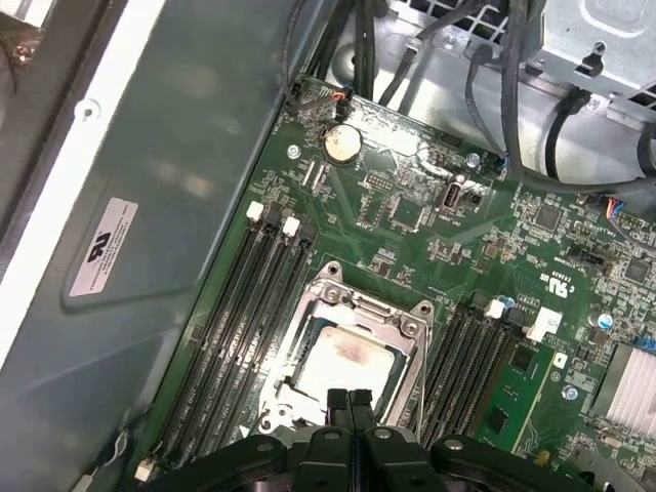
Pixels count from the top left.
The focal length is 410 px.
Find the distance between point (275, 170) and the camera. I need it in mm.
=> 229 millimetres.
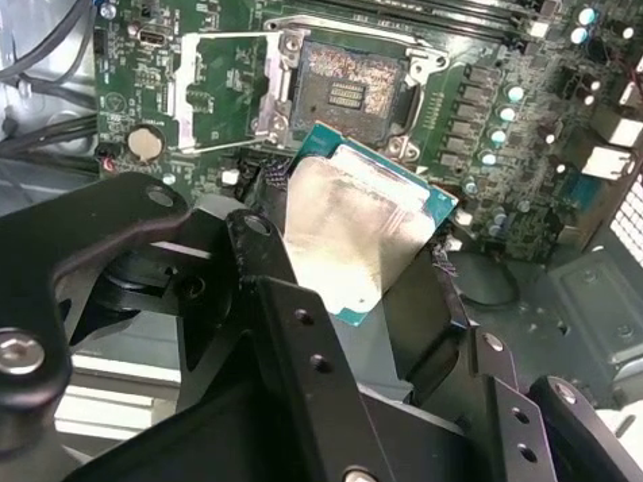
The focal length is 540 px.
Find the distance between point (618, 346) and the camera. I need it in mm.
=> 258 millimetres.
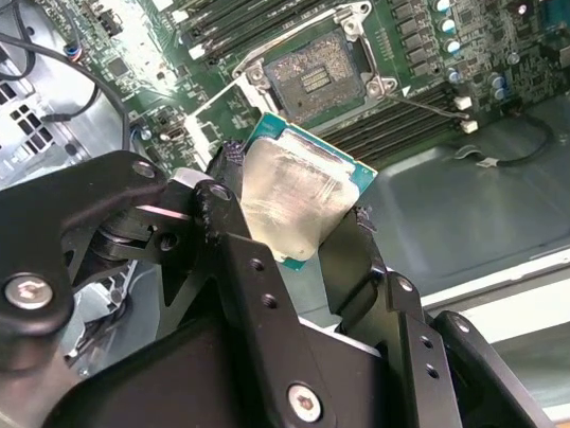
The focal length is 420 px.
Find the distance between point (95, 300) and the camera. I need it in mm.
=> 314 millimetres.
